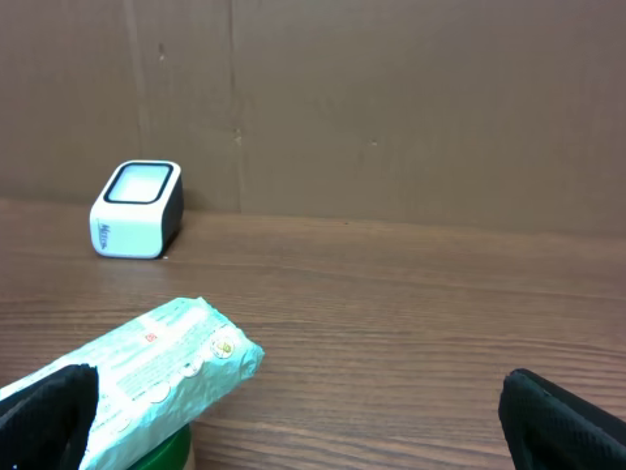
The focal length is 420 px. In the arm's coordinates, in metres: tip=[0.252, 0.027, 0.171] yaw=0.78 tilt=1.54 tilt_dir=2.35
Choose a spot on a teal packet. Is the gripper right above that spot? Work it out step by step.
Teal packet: pixel (178, 357)
Where the gripper would land: below the image
Offset right in the image ≈ -0.060 m
Offset up in the image ≈ 0.087 m
Image right, in the arm's axes = (cos(yaw), sin(yaw)) = (cos(0.78), sin(0.78)) = (0.711, 0.703)
Image up, in the arm's axes = (-sin(yaw), cos(yaw)) = (-0.703, 0.711)
Move = offset right · image right + offset up · image up = -0.060 · (0.711, 0.703) + 0.087 · (-0.703, 0.711) = (-0.104, 0.020) m
Goal = tip + move = (0.252, 0.027) + (-0.104, 0.020) = (0.148, 0.047) m
Length of the move = √((-0.104)² + 0.020²) = 0.106 m
Lined up (within 0.02 m)? 0.106 ≥ 0.02, so no
